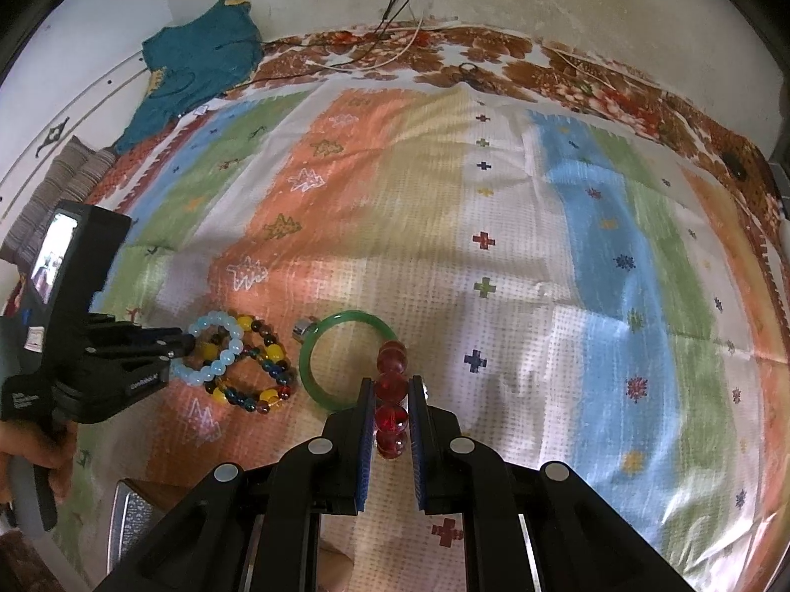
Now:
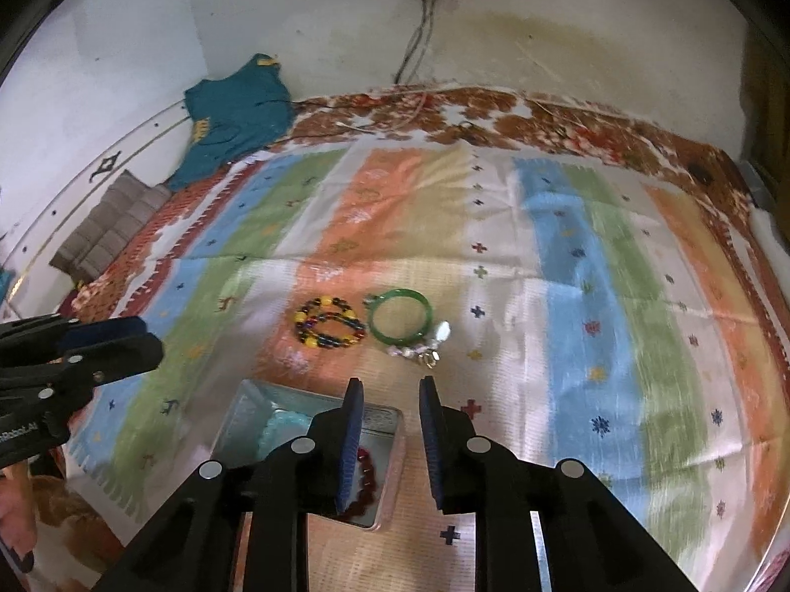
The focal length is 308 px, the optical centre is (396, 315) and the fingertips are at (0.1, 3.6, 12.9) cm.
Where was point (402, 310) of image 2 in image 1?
[355, 347]
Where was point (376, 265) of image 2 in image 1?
[318, 266]
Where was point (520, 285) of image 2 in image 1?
[546, 317]
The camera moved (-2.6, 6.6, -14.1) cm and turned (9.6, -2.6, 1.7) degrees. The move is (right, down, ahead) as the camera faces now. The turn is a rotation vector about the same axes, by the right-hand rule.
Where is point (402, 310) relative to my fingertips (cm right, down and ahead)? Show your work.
Same point in image 1: (355, 347)
Lens distortion: small
Corrected for the turn = (355, 347) rotated by (-9.6, 2.6, -1.7) degrees = (370, 401)
Shift in y = 401 − 310 = 91 px
Pixels from centre = 401 − 315 = 86 px
Depth = (focal length × move down − pixels from centre × move ahead) / shift = (308 × 6.6 − 86 × (-14.1)) / 91 = (2032.8 − (-1212.6)) / 91 = 3245.4 / 91 = 35.7 cm
Right of the camera = (x − centre x) × depth / focal length = (402 − 396) × 35.7 / 308 = 0.7 cm
Down from the camera = (y − centre y) × depth / focal length = (310 − 315) × 35.7 / 308 = -0.6 cm
Offset = (right, down, depth) − fingertips = (0.7, -0.6, 35.7) − (0.1, 3.6, 12.9) = (0.6, -4.2, 22.8) cm
Between the fingers? no
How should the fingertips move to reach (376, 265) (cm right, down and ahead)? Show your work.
Same point in image 1: (318, 266)
Lens distortion: small
Corrected for the turn = (318, 266) rotated by (-9.6, 2.6, -1.7) degrees = (333, 320)
Shift in y = 320 − 265 = 55 px
Pixels from centre = 320 − 315 = 5 px
Depth = (focal length × move down − pixels from centre × move ahead) / shift = (308 × 6.6 − 5 × (-14.1)) / 55 = (2032.8 − (-70.5)) / 55 = 2103.3 / 55 = 38.2 cm
Right of the camera = (x − centre x) × depth / focal length = (376 − 396) × 38.2 / 308 = -2.5 cm
Down from the camera = (y − centre y) × depth / focal length = (265 − 315) × 38.2 / 308 = -6.2 cm
Offset = (right, down, depth) − fingertips = (-2.5, -6.2, 38.2) − (0.1, 3.6, 12.9) = (-2.6, -9.8, 25.3) cm
Between the fingers? no
